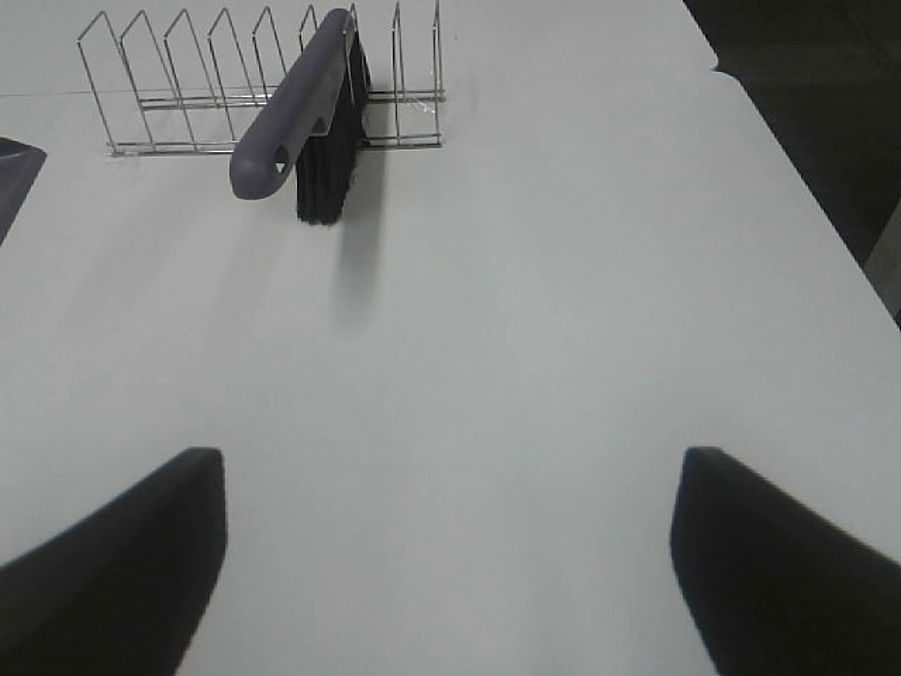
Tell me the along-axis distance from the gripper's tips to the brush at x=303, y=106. about 357 millimeters
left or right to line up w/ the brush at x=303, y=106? left
